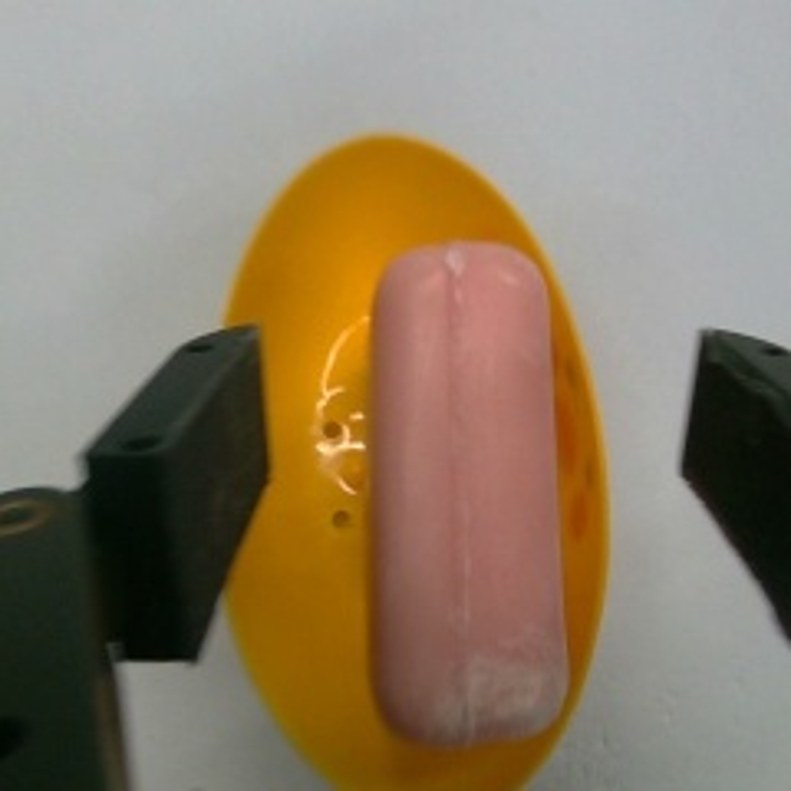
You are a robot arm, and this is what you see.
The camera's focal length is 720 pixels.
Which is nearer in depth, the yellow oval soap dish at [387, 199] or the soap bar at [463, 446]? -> soap bar
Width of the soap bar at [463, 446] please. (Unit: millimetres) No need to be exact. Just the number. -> 30
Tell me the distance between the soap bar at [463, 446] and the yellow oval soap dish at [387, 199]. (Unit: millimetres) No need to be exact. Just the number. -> 65
